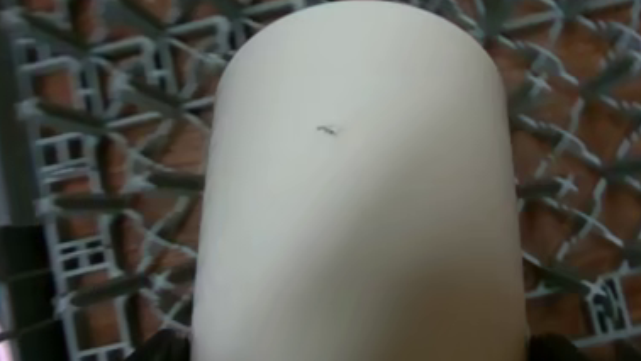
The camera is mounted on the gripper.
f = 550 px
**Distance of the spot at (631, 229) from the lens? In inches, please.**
13.0 in

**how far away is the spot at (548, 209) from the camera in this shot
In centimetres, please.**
33.9 cm

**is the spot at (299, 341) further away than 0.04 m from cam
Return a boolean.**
true

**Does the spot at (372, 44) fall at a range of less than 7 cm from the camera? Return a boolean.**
false

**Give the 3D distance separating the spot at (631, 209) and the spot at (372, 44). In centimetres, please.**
30.4 cm

